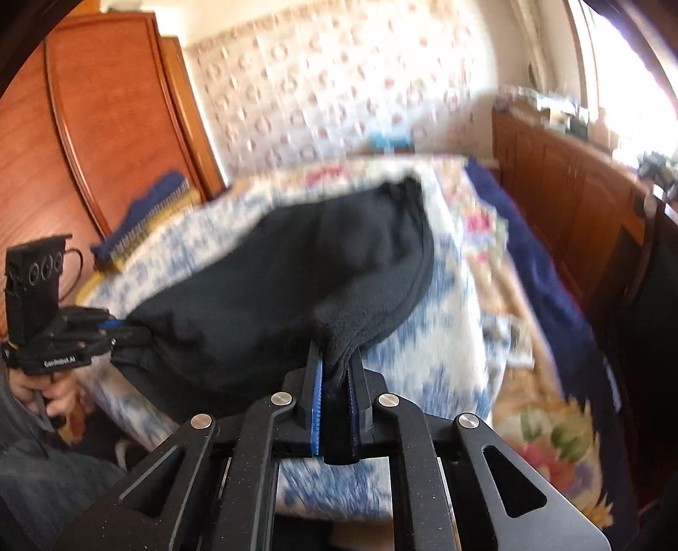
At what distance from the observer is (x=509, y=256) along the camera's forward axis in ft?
1.91

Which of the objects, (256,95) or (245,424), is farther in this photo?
(256,95)

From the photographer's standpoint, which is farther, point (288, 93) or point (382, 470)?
point (288, 93)

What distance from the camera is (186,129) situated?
1126mm

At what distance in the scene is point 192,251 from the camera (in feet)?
1.26

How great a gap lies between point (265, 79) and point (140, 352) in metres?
2.21

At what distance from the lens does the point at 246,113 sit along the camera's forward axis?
1793mm

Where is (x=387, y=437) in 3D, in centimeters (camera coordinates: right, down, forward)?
(1.6, 4.5, 6.4)

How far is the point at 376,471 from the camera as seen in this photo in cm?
11.8

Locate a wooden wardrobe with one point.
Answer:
(109, 123)

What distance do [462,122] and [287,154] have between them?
146.9cm

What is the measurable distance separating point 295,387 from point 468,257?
26.21 inches

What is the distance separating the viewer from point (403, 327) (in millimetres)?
196

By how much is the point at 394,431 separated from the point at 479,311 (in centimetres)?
50.9

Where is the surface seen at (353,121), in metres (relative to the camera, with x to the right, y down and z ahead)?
(0.161, -1.251, 1.773)

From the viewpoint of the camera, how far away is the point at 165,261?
0.39 metres

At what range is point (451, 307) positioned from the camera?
0.652ft

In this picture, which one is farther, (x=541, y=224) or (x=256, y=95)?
(x=256, y=95)

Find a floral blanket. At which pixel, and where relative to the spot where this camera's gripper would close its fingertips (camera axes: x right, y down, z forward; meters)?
(530, 339), offset (0.376, 0.075, 0.255)
